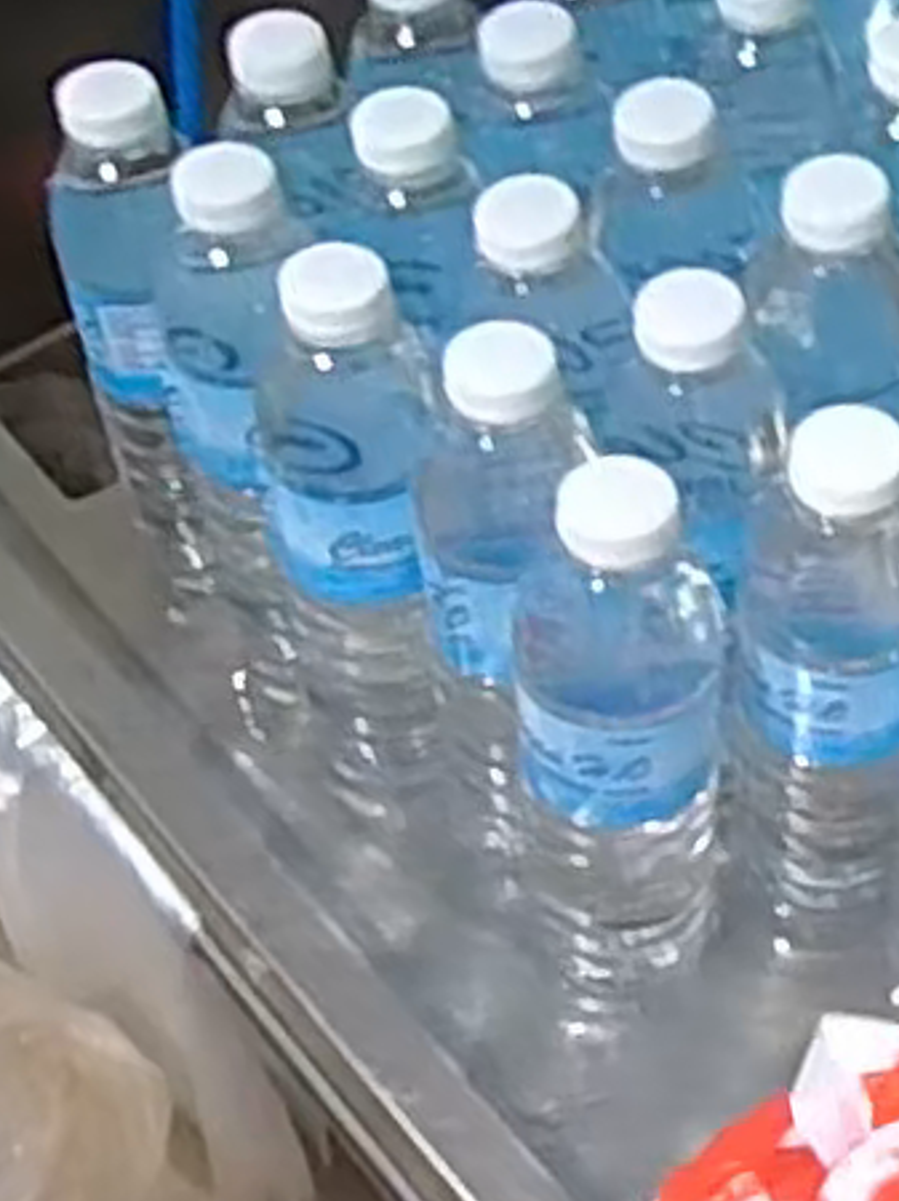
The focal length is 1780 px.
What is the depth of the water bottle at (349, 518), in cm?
57.6
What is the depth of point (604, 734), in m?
0.50
